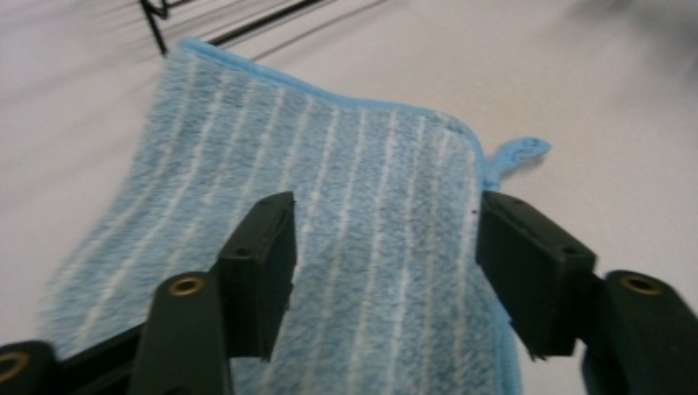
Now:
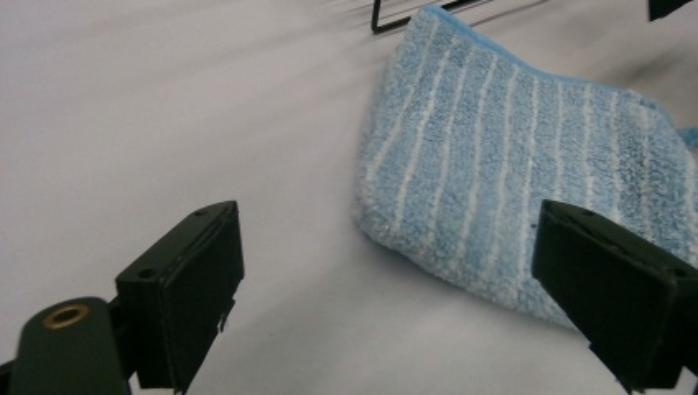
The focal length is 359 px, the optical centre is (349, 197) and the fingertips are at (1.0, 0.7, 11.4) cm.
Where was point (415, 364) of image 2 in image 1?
out of view
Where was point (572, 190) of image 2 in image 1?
[353, 255]
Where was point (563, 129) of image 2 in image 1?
[358, 172]
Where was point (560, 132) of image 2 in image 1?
[354, 177]
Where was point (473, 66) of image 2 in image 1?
[254, 105]
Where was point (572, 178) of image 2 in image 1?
[355, 240]
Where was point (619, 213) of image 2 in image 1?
[409, 276]
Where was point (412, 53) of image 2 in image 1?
[164, 103]
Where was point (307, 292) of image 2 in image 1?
out of view
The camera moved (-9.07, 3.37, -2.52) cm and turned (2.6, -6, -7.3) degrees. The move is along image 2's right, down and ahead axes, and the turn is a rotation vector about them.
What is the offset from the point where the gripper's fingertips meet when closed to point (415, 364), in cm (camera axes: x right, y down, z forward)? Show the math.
Same point in image 1: out of view, so can't triangulate
Estimated depth ≈ 13.6 cm
Right of the camera = (x − centre x) × depth ÷ focal length = (415 − 349) × 13.6 ÷ 359 = 2.5 cm
Down from the camera = (y − centre y) × depth ÷ focal length = (364 − 197) × 13.6 ÷ 359 = 6.3 cm
From the fingertips = (right, down, depth) − fingertips = (2.5, 6.3, 13.6) − (1.0, 0.7, 11.4) = (1.5, 5.6, 2.2) cm
If I closed now, would that point be between the fingertips? no
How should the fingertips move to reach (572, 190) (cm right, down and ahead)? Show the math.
Same point in image 1: (353, 255)
Lens distortion: small
With the camera's turn undone = (353, 255) rotated by (-2.6, 6, 7.3) degrees = (382, 275)
Shift in x = 382 − 572 = -190 px
Pixels from centre = 382 − 349 = 33 px
Depth = (focal length × move right − pixels from centre × move ahead) ÷ shift = (359 × (-9.07) − 33 × (-2.52)) ÷ (-190) = (-3256.13 − (-83.16)) ÷ (-190) = -3172.97 ÷ (-190) = 16.7 cm
Right of the camera = (x − centre x) × depth ÷ focal length = (572 − 349) × 16.7 ÷ 359 = 10.4 cm
Down from the camera = (y − centre y) × depth ÷ focal length = (190 − 197) × 16.7 ÷ 359 = -0.3 cm
From the fingertips = (right, down, depth) − fingertips = (10.4, -0.3, 16.7) − (1.0, 0.7, 11.4) = (9.4, -1.0, 5.3) cm
If I closed now, would that point be between the fingertips? no
